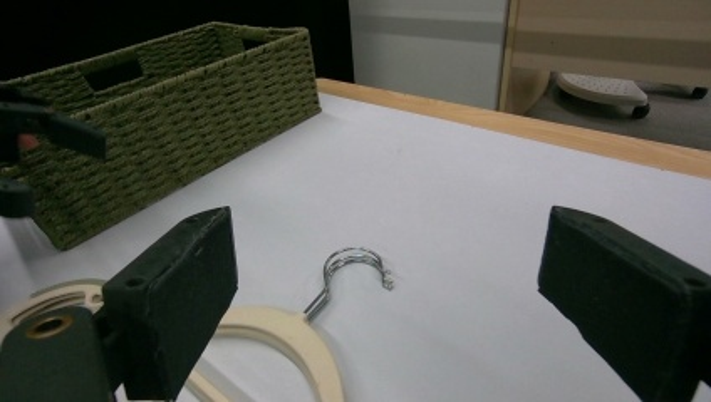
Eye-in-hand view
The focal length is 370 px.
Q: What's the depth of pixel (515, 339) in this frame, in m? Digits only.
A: 0.237
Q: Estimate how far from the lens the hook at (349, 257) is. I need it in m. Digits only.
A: 0.315
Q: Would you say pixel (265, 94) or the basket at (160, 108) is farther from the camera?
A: pixel (265, 94)
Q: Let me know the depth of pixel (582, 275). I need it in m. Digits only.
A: 0.083
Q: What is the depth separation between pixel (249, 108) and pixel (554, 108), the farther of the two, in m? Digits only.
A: 1.280
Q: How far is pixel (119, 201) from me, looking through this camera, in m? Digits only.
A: 0.388
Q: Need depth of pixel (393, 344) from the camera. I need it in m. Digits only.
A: 0.245
